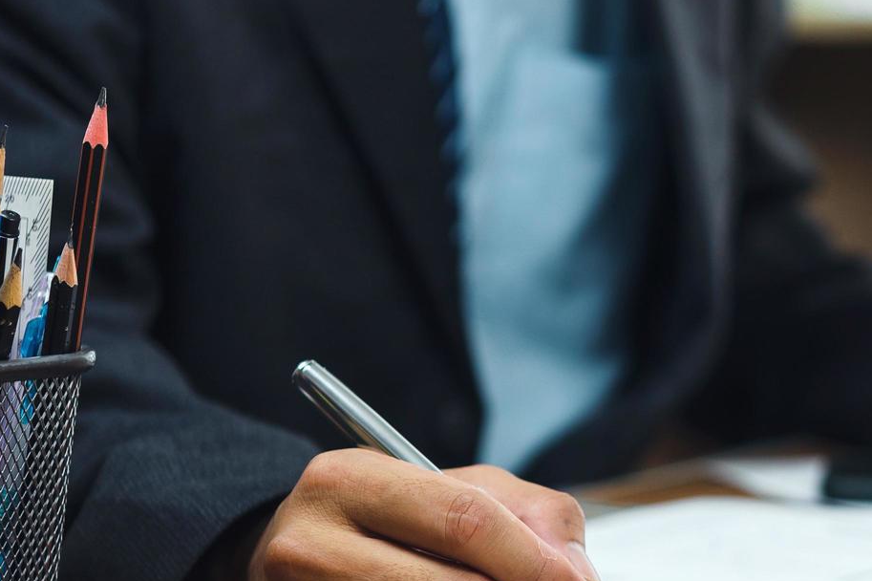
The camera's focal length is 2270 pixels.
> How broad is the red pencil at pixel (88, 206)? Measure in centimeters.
0.6
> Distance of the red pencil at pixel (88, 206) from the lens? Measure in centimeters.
59.3
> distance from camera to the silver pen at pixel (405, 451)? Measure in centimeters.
64.7
